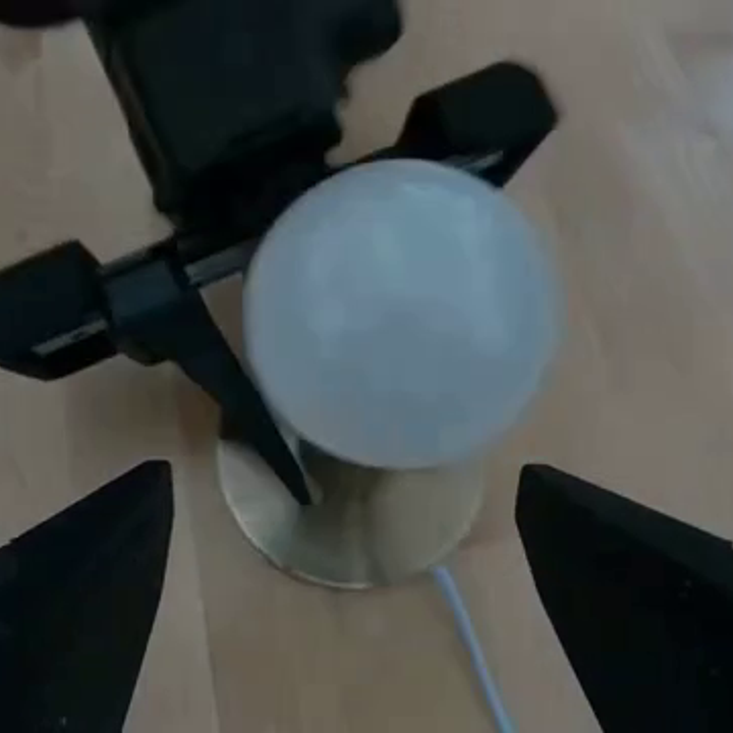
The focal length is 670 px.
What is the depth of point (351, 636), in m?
0.237
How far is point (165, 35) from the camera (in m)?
0.152
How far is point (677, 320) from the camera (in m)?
0.274
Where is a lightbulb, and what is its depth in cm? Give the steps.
Location: (400, 292)
Edges: (401, 161), (401, 467)
Apparent span = 467 - 161 = 306 px
Actual span ≈ 6.1 cm
Distance from the camera = focal length · actual span / apparent span = 670 · 6.1 / 306 = 13.4 cm
